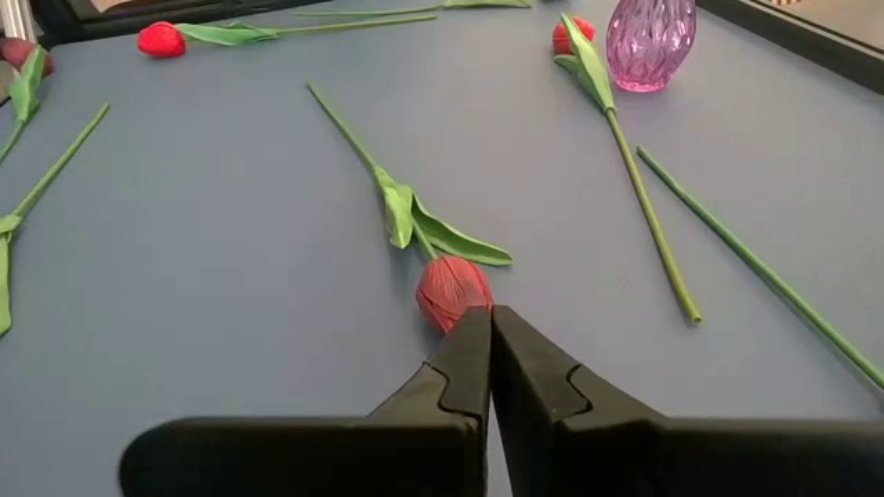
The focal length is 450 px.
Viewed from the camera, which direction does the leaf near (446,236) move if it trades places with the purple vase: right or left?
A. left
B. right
B. right
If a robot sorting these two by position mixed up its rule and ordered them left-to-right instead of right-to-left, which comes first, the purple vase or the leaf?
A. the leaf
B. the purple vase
A. the leaf
